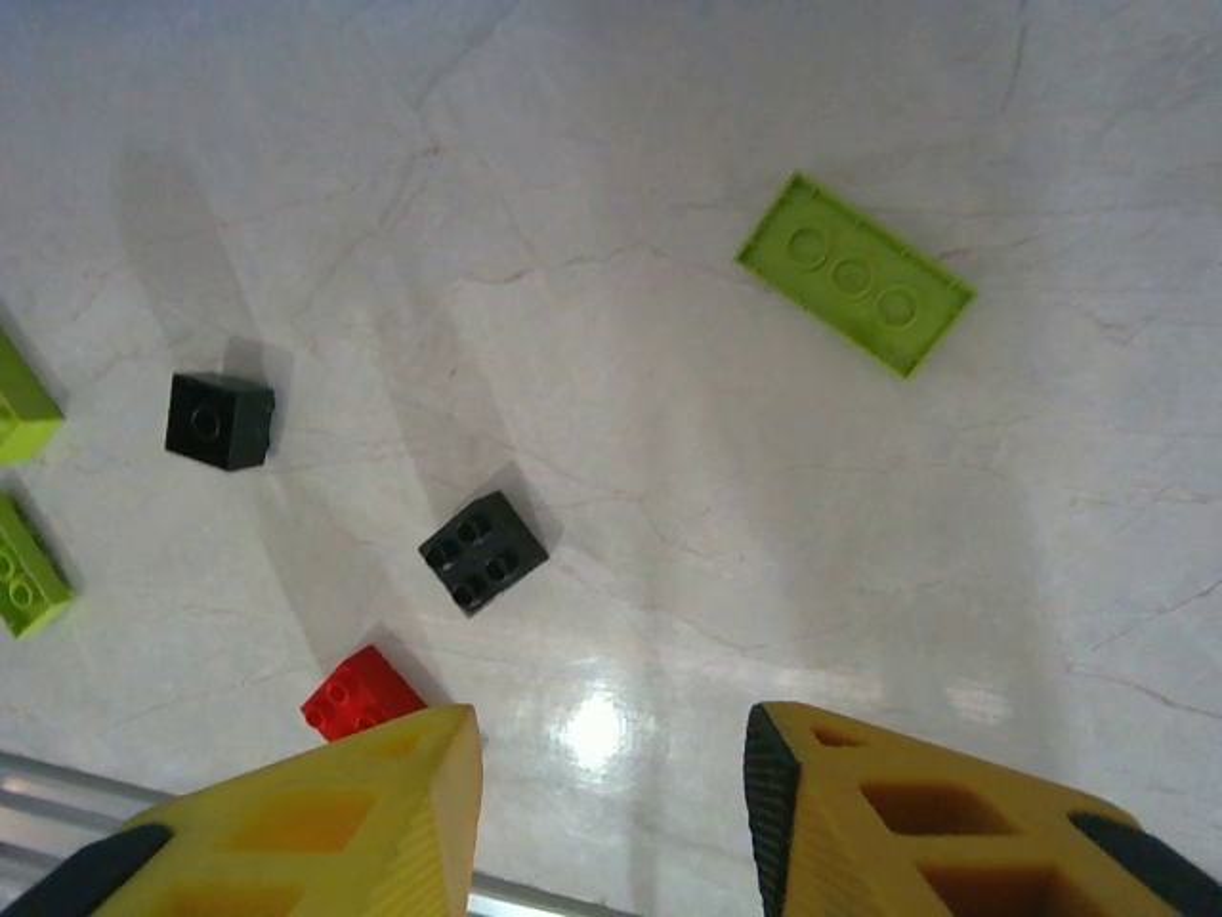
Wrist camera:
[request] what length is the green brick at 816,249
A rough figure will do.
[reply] About 6 centimetres
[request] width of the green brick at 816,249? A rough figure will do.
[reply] About 3 centimetres
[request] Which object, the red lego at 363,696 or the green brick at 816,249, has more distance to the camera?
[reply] The red lego
